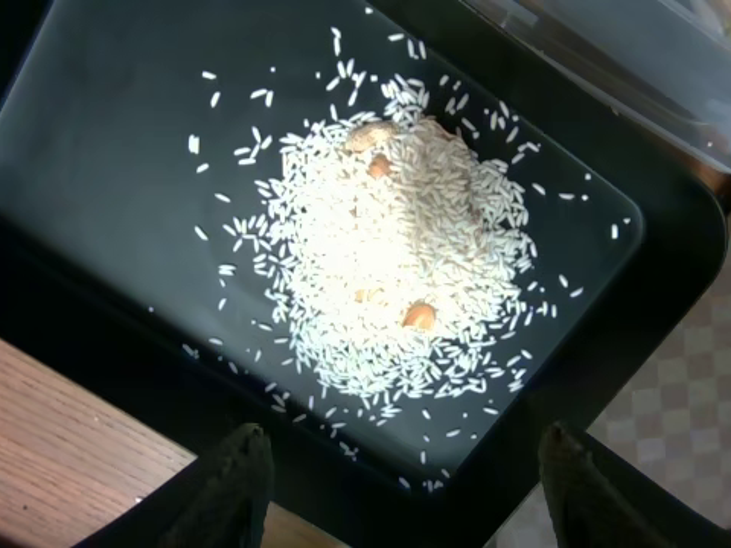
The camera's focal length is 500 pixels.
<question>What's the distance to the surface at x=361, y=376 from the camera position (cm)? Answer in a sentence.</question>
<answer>From where the picture was taken, the surface at x=361, y=376 is about 22.2 cm away.</answer>
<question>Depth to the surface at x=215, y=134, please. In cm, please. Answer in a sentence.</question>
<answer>Seen from the camera, the surface at x=215, y=134 lies at a depth of 20.4 cm.</answer>
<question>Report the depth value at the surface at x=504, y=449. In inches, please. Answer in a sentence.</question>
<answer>The camera is separated from the surface at x=504, y=449 by 8.5 in.</answer>
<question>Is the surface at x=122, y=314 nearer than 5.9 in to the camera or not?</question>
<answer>No</answer>
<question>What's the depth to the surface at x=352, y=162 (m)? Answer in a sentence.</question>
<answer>From where the picture was taken, the surface at x=352, y=162 is about 0.198 m away.</answer>
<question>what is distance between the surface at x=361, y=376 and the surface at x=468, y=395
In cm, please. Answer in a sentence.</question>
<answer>A string stretched from the surface at x=361, y=376 to the surface at x=468, y=395 would measure 4.9 cm.</answer>
